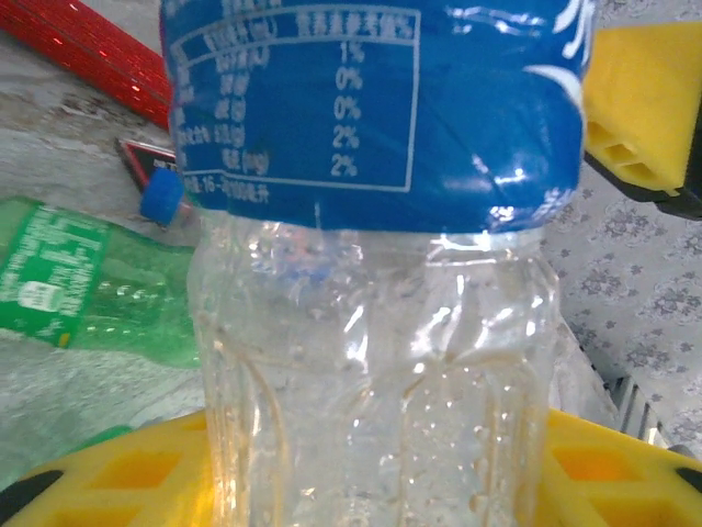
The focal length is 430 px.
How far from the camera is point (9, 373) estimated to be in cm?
19.6

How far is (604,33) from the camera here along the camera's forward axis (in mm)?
135

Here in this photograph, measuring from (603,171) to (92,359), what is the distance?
24.9 cm

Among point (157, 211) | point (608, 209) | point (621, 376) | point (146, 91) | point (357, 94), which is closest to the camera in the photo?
point (357, 94)

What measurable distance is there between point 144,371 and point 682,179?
0.256m

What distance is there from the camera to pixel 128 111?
0.288 m

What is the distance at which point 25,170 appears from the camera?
0.234 meters

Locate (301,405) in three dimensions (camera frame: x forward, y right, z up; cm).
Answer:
(5.8, -0.8, -1.9)

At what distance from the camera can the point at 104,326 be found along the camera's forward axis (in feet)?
0.572

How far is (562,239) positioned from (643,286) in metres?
0.111

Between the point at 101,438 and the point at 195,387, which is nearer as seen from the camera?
the point at 101,438

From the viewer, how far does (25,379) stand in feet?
0.650

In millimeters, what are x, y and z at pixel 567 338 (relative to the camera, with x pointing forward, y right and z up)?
(525, 259, -91)

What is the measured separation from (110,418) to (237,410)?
192mm

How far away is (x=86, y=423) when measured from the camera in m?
0.205

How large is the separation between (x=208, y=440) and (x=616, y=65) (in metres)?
0.157

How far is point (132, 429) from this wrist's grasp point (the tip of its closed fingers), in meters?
0.175

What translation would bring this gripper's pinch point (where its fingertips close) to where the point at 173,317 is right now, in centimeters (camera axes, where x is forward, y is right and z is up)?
(10.1, -8.4, 1.1)

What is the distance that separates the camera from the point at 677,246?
1.638 ft

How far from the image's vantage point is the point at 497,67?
0.057 metres

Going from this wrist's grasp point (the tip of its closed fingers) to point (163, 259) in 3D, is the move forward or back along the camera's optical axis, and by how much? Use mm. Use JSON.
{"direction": "forward", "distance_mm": 111}

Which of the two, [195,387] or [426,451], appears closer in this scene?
[426,451]

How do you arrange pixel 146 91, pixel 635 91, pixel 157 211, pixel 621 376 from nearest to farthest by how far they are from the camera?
pixel 635 91 < pixel 157 211 < pixel 146 91 < pixel 621 376

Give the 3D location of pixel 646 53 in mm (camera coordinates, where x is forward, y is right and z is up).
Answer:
(138, 94, 69)

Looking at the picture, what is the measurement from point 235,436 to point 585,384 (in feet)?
1.783

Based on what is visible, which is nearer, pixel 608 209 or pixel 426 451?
pixel 426 451

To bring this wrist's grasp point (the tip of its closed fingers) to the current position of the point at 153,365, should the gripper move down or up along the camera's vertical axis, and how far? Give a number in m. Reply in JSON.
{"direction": "down", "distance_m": 0.020}
